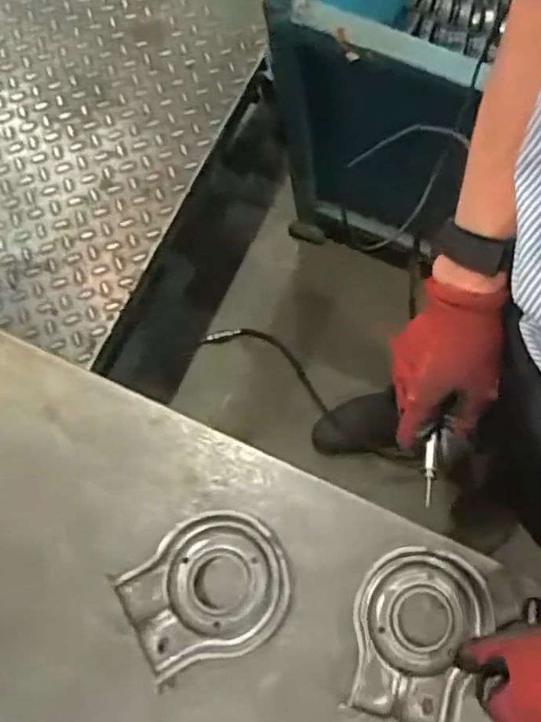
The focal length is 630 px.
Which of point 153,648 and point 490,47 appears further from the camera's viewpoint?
point 490,47

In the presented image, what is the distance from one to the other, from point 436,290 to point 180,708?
360 mm

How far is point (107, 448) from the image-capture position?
543mm

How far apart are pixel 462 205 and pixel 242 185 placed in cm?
101.7

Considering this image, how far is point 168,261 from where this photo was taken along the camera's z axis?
4.155 feet

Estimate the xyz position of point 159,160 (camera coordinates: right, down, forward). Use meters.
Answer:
(-0.186, -0.348, 1.107)

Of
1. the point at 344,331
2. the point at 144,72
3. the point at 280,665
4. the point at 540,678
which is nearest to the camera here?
the point at 540,678

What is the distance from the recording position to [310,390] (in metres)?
1.290

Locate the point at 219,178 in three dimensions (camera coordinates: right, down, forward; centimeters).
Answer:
(-10.2, -38.5, 133.1)

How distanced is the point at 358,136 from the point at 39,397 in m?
0.750

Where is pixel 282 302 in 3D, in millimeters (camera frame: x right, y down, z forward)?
(31, -126, 1348)

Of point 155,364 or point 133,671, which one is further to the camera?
point 155,364

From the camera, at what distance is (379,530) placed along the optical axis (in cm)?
49.9

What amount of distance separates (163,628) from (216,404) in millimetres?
793

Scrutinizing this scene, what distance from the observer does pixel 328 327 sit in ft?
4.395

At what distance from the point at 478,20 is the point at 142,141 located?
71.3cm

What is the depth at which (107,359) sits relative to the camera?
1.055 meters

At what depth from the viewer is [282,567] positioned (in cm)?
48.2

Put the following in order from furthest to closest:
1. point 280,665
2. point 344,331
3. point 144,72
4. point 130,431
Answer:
point 344,331, point 144,72, point 130,431, point 280,665

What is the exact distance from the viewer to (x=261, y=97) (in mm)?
1292

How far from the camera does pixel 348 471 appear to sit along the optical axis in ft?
4.065

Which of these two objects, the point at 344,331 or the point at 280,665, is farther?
the point at 344,331

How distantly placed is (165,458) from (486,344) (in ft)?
0.901
